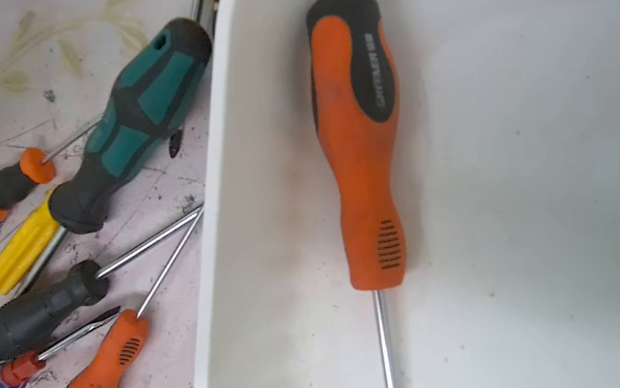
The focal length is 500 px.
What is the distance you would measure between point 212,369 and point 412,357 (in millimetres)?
81

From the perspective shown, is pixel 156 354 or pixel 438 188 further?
pixel 156 354

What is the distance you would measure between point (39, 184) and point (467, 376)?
0.230 m

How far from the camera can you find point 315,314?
0.679 ft

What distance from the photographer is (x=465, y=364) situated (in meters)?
0.189

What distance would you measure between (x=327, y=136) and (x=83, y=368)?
0.580ft

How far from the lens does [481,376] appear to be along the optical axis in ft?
0.613

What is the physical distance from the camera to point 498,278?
0.615ft

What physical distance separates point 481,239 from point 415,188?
0.094 feet

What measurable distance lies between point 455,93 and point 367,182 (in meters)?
0.047

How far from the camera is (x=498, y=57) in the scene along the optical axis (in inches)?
7.56

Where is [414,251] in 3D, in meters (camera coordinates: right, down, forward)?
(0.037, 0.021, 0.196)

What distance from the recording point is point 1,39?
0.904ft

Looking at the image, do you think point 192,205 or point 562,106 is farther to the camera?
point 192,205

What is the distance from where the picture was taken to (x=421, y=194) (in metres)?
0.197

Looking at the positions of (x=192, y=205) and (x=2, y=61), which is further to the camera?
(x=2, y=61)

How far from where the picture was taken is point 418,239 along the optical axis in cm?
19.6

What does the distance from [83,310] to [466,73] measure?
20.8cm

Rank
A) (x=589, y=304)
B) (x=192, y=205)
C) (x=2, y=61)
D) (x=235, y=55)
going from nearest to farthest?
(x=235, y=55)
(x=589, y=304)
(x=192, y=205)
(x=2, y=61)

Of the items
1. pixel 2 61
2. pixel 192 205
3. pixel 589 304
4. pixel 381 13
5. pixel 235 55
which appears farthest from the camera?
pixel 2 61

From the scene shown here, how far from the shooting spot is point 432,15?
197mm

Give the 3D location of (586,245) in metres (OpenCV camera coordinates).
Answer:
(0.089, 0.016, 0.181)

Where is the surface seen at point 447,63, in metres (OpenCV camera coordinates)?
(0.048, -0.044, 0.196)
